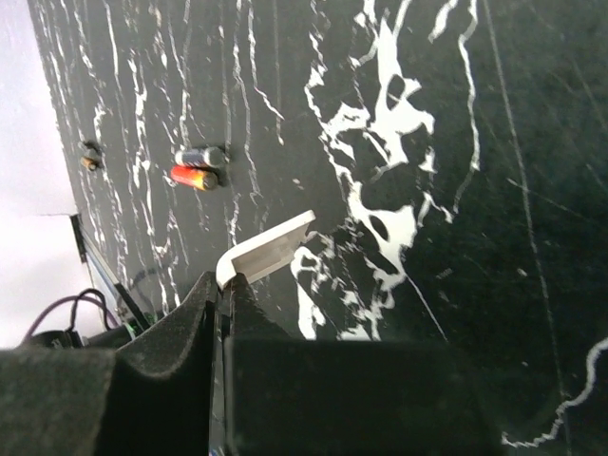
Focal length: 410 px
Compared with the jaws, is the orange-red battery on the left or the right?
Left, I think.
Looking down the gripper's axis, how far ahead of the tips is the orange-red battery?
I'd say 0.085m.
